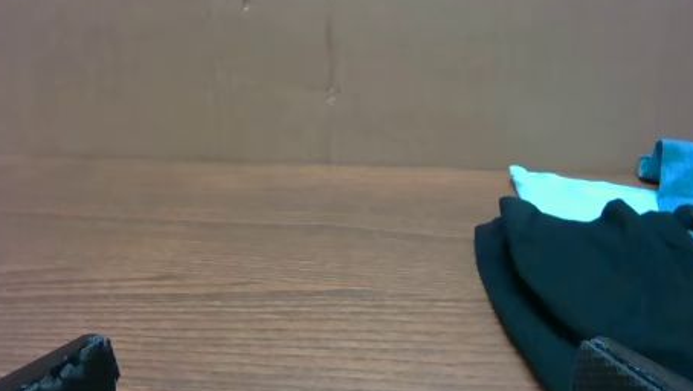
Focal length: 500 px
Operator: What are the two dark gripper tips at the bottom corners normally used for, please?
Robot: Grasping and holding objects
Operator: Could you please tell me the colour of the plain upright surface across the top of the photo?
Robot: It is a greyish tan colour.
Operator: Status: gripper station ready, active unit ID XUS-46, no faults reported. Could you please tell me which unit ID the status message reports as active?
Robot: The active unit ID is XUS-46.
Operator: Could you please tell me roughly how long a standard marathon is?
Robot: About 42.2 kilometres
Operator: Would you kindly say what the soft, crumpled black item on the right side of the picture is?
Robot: It is a piece of black cloth.
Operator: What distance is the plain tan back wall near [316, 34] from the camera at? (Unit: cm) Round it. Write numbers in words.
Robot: fifty-nine centimetres
